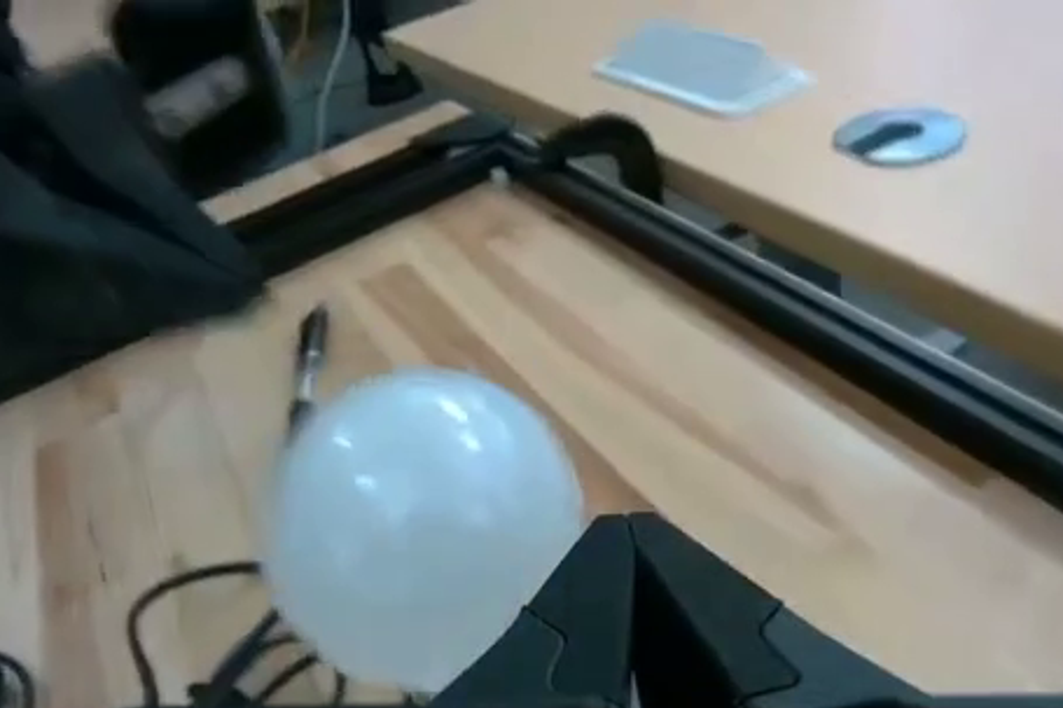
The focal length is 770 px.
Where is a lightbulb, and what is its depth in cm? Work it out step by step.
Location: (431, 503)
Endpoints: (309, 643), (512, 396)
Size in the image = √((512 - 309)² + (643 - 396)²) = 320 px
Physical size ≈ 5.2 cm
Distance = focal length · physical size / size in the image = 770 · 5.2 / 320 = 12.5 cm
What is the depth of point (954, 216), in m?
0.39
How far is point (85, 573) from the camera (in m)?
0.33
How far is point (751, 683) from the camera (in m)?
0.06
